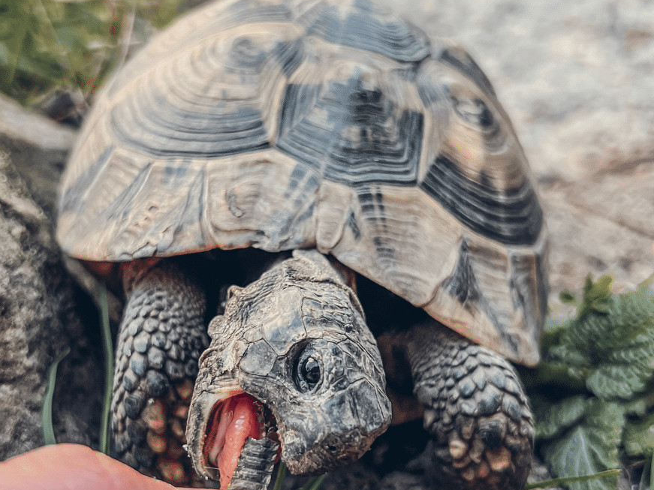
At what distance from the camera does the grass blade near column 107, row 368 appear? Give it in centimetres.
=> 20.2 centimetres.
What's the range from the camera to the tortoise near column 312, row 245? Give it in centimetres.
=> 18.7 centimetres.
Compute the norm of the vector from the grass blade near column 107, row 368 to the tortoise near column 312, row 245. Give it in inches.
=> 2.2 inches.
